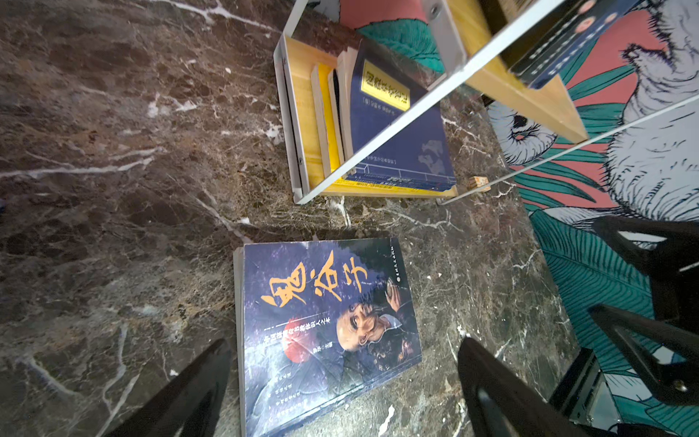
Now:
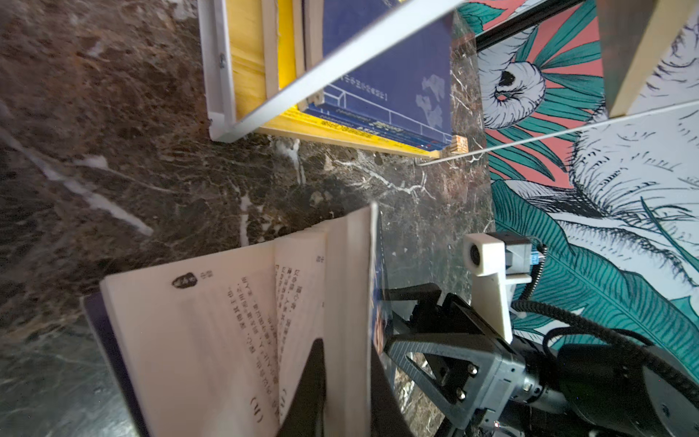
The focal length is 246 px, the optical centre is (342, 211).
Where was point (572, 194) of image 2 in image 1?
[619, 212]
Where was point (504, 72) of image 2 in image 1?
[515, 116]
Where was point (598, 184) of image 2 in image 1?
[644, 198]
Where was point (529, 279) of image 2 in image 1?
moved
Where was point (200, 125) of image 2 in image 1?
[288, 196]
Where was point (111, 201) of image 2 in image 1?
[251, 239]
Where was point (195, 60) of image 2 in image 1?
[284, 163]
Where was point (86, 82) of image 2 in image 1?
[241, 183]
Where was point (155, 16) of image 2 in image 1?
[266, 145]
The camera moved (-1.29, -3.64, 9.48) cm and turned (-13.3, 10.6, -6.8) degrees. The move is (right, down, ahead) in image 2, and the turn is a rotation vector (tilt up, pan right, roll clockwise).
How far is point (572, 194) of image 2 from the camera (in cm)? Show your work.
Match in image 1: (619, 212)
Lens distortion: small
With the camera's turn undone = (619, 212) rotated by (13.3, -10.6, 6.8) degrees = (536, 184)
Parallax in x = 536 − 572 = -36 px
Pixels from centre = 536 − 342 = 194 px
Depth = (focal length × move right − pixels from centre × move ahead) ÷ parallax = (246 × (-1.29) − 194 × 9.48) ÷ (-36) = (-317.34 − 1839.12) ÷ (-36) = -2156.46 ÷ (-36) = 59.9 cm
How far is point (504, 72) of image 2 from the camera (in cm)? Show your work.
Match in image 1: (515, 116)
Lens distortion: small, but non-square pixels can throw off triangulation
Depth ≈ 67.8 cm
